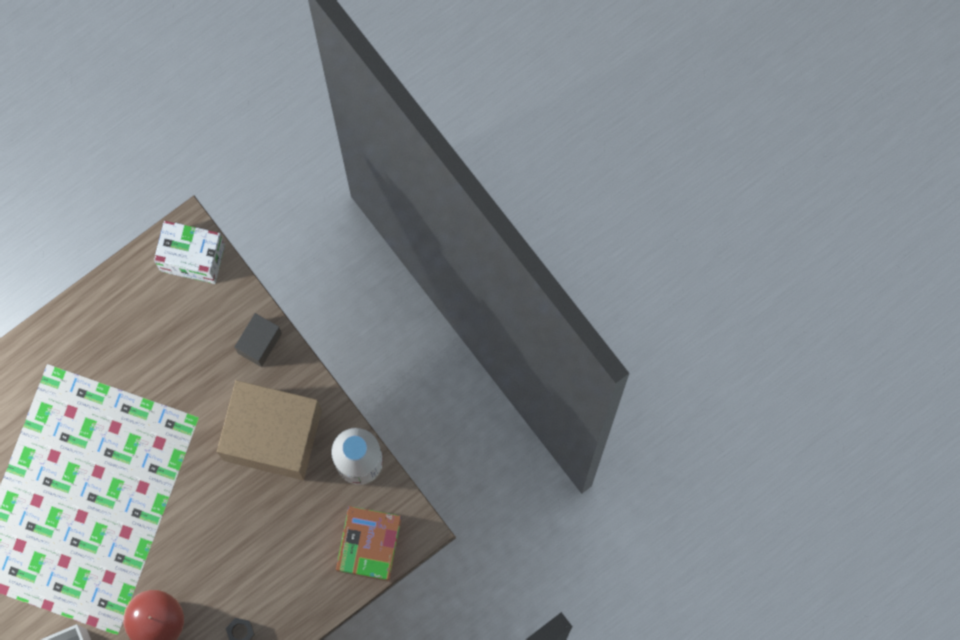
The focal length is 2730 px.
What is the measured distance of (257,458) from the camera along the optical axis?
135.09 inches

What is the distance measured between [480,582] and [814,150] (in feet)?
2.80

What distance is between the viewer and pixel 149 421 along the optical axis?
3535 millimetres

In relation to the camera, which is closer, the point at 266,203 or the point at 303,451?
the point at 303,451

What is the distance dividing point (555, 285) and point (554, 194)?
115.9 cm

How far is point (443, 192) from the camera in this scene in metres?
3.30

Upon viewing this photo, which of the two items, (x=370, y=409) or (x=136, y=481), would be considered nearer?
(x=136, y=481)

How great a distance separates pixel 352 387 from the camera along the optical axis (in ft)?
13.80

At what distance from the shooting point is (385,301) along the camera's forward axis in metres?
4.23

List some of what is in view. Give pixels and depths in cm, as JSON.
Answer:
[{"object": "box", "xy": [368, 543], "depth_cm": 347.7}, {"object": "block", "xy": [258, 340], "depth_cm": 350.0}]

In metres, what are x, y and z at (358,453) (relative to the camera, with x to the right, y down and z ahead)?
(-0.151, 0.165, 3.388)

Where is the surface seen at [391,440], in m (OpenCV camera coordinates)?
(-0.136, 0.185, 4.193)

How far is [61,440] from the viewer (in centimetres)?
353.0

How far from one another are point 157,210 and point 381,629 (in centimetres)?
73.9

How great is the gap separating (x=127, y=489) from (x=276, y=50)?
1.02 meters

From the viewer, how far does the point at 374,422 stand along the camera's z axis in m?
4.20

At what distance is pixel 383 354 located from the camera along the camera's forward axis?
4.22 m
